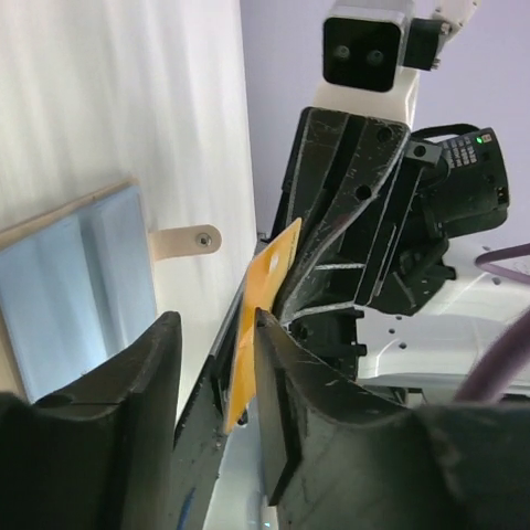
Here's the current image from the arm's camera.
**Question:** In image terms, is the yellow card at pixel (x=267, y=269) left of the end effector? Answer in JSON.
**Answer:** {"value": false}

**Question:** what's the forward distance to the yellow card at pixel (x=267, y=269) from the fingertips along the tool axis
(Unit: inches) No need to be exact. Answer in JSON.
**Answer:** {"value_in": 1}

